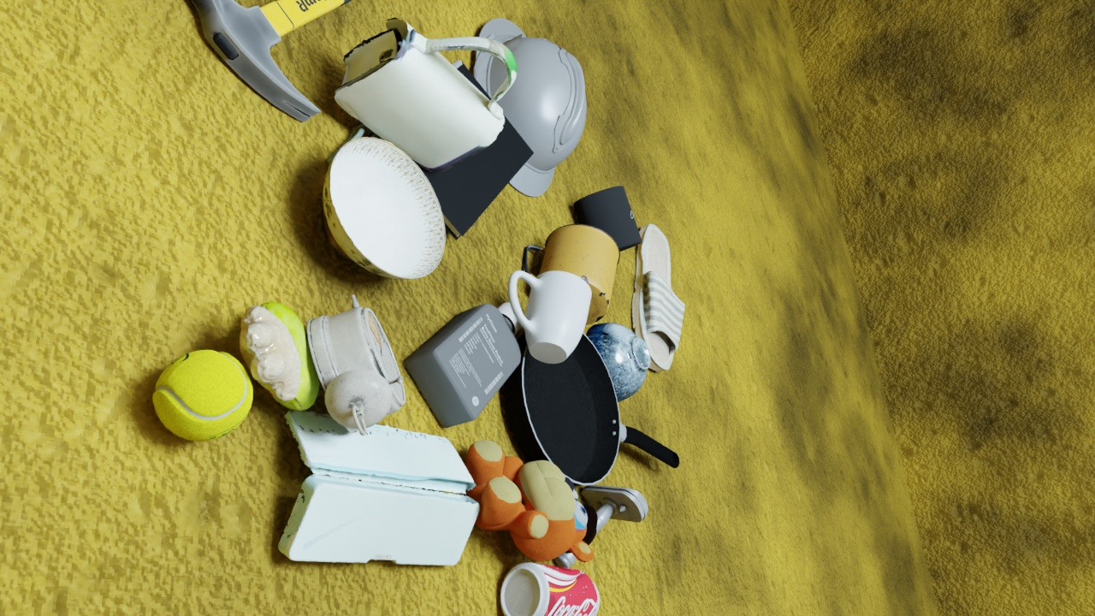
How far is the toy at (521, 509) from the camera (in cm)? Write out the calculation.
Edges: (471, 445), (593, 557)
Real span ≈ 17.1 cm
Span in the image = sqrt((593 - 471)^2 + (557 - 445)^2) = 166 px
Focal length ≈ 780 px
Distance = focal length * real span / span in the image = 780 * 17.1 / 166 = 80.3 cm
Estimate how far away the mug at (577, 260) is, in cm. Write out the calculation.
Edges: (526, 246), (606, 315)
Real span ≈ 13.6 cm
Span in the image = sqrt((606 - 526)^2 + (315 - 246)^2) = 106 px
Distance = focal length * real span / span in the image = 780 * 13.6 / 106 = 100.1 cm
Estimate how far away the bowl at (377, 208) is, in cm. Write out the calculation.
Edges: (384, 140), (384, 276)
Real span ≈ 13.3 cm
Span in the image = 276 - 140 = 136 px
Distance = focal length * real span / span in the image = 780 * 13.3 / 136 = 76.3 cm
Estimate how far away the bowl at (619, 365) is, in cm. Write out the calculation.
Edges: (600, 323), (633, 394)
Real span ≈ 11.0 cm
Span in the image = sqrt((633 - 600)^2 + (394 - 323)^2) = 78 px
Distance = focal length * real span / span in the image = 780 * 11.0 / 78 = 110.0 cm
